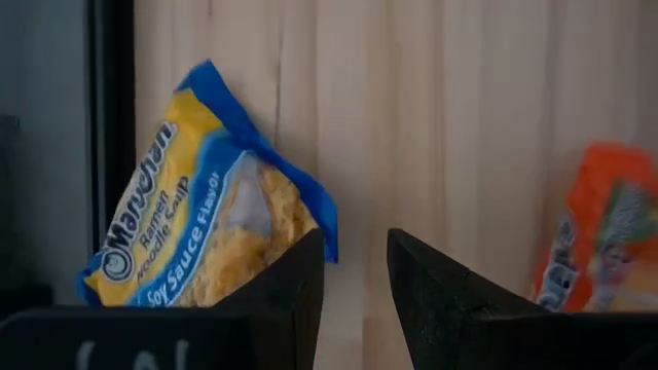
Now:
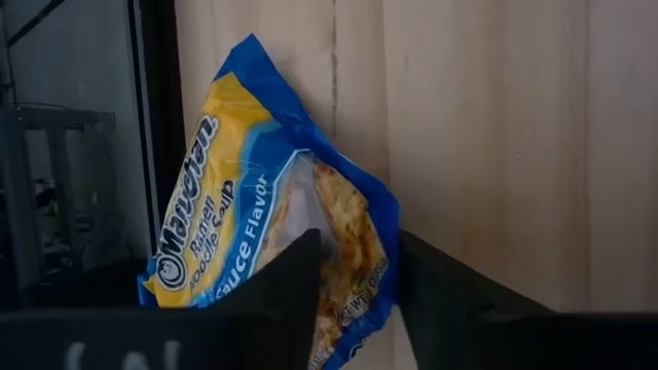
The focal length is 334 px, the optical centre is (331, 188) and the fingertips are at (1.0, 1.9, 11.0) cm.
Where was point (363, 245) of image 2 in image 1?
[298, 223]
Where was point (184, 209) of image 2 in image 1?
[136, 204]
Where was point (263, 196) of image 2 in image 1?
[215, 188]
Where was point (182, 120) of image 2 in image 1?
[133, 129]
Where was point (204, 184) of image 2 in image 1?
[159, 181]
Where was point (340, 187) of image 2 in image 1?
[279, 180]
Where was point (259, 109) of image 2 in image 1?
[213, 119]
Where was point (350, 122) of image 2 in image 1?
[288, 132]
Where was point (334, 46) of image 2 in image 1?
[277, 77]
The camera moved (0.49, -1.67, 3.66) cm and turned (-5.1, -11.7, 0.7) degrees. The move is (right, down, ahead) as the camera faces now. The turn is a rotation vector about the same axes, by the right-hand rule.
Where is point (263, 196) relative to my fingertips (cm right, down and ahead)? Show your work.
In image 1: (215, 188)
Lens distortion: small
Corrected for the turn = (215, 188) rotated by (5.1, 11.7, -0.7) degrees = (287, 160)
Shift in y = 160 − 196 = -36 px
Pixels from centre = 160 − 188 = -28 px
Depth = (focal length × move down − pixels from centre × move ahead) / shift = (334 × (-1.67) − (-28) × 3.66) / (-36) = (-557.78 − (-102.48)) / (-36) = -455.3 / (-36) = 12.6 cm
Right of the camera = (x − centre x) × depth / focal length = (263 − 331) × 12.6 / 334 = -2.6 cm
Down from the camera = (y − centre y) × depth / focal length = (196 − 188) × 12.6 / 334 = 0.3 cm
From the fingertips = (right, down, depth) − fingertips = (-2.6, 0.3, 12.6) − (1.0, 1.9, 11.0) = (-3.6, -1.6, 1.6) cm
Between the fingers? no
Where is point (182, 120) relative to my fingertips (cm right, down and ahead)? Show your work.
In image 1: (133, 129)
Lens distortion: small
Corrected for the turn = (133, 129) rotated by (5.1, 11.7, -0.7) degrees = (213, 106)
Shift in x = 213 − 182 = 31 px
Pixels from centre = 213 − 331 = -118 px
Depth = (focal length × move right − pixels from centre × move ahead) / shift = (334 × 0.49 − (-118) × 3.66) / 31 = (163.66 − (-431.88)) / 31 = 595.54 / 31 = 19.2 cm
Right of the camera = (x − centre x) × depth / focal length = (182 − 331) × 19.2 / 334 = -8.6 cm
Down from the camera = (y − centre y) × depth / focal length = (120 − 188) × 19.2 / 334 = -3.9 cm
From the fingertips = (right, down, depth) − fingertips = (-8.6, -3.9, 19.2) − (1.0, 1.9, 11.0) = (-9.6, -5.8, 8.2) cm
Between the fingers? no
